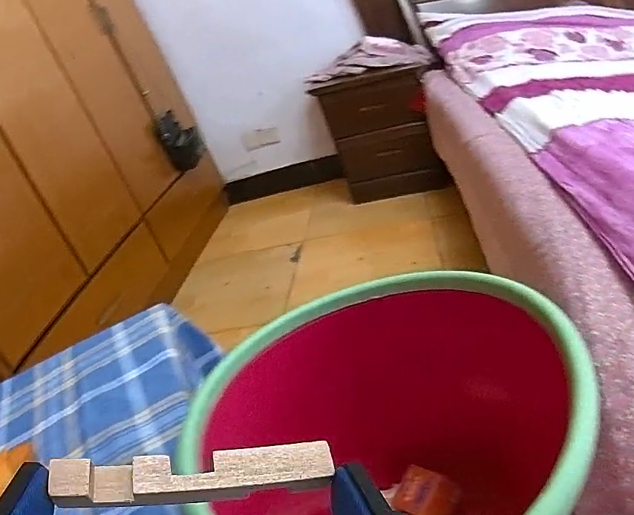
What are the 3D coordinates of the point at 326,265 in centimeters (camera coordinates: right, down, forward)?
(3.2, 2.6, 158.6)

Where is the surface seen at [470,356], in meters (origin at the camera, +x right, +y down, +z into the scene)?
(0.119, 0.068, 0.331)

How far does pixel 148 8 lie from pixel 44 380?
79.29 inches

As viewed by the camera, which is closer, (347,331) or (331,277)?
(347,331)

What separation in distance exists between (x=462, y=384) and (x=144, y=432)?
25.2cm

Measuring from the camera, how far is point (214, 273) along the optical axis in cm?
176.3

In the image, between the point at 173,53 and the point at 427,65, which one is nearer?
the point at 427,65

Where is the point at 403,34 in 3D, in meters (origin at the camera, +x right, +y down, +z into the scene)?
(0.428, -0.978, 1.833)

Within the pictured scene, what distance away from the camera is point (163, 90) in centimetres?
188.1

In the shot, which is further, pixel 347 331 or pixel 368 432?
pixel 368 432

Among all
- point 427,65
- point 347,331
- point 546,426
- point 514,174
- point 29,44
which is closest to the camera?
point 546,426

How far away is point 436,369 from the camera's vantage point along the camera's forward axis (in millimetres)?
354

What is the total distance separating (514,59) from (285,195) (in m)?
1.293

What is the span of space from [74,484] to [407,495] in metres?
0.370

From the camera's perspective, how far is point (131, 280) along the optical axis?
1.403 metres

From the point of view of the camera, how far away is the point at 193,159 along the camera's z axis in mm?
1852

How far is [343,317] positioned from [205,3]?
1992 millimetres

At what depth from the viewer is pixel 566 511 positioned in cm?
15.9

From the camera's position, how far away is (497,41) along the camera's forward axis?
1.439 meters

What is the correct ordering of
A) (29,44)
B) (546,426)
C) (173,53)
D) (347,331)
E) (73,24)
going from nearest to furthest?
1. (546,426)
2. (347,331)
3. (29,44)
4. (73,24)
5. (173,53)

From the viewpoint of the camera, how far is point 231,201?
2.345 metres

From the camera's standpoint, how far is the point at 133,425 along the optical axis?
1.046 feet

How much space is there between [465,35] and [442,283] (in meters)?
1.573
